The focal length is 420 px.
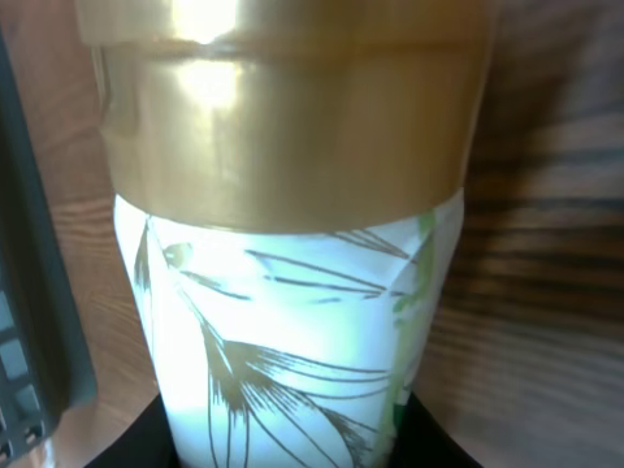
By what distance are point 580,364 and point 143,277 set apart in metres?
0.09

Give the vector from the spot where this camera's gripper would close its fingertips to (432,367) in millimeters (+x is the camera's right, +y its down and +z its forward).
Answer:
(41, 2, 23)

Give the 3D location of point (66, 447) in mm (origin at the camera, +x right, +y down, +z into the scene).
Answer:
(-309, 270, 505)

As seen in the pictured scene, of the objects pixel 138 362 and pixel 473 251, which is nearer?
pixel 473 251

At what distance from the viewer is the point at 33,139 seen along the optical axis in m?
0.29

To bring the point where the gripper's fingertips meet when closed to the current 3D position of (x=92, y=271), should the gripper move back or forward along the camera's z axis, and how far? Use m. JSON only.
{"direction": "forward", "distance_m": 0.181}

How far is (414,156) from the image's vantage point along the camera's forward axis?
0.191ft

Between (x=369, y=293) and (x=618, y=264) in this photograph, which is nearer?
(x=369, y=293)

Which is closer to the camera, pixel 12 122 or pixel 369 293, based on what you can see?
pixel 369 293

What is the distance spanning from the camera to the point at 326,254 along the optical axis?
0.06 meters

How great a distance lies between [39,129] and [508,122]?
29.8 centimetres

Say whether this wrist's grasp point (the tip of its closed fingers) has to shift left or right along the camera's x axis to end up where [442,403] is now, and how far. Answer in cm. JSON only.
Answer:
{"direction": "right", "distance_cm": 4.4}

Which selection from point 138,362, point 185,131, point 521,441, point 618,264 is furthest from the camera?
point 138,362

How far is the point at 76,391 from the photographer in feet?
1.08

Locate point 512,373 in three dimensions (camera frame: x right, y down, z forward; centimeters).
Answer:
(4.7, 3.3, 10.3)

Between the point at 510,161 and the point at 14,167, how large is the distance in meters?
0.32

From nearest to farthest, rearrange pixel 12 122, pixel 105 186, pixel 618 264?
pixel 618 264, pixel 105 186, pixel 12 122

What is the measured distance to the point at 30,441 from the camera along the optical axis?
11.62 inches

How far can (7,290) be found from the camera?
277 millimetres

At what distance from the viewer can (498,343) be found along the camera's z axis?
104mm

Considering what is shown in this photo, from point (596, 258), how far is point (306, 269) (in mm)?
64

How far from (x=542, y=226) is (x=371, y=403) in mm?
55

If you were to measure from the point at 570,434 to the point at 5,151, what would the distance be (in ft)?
1.14

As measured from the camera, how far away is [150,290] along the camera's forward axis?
6.1 cm

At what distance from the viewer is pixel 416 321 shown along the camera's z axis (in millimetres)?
65

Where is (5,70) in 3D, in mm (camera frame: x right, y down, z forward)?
(-217, -116, 281)

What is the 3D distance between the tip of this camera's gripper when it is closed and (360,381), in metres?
0.04
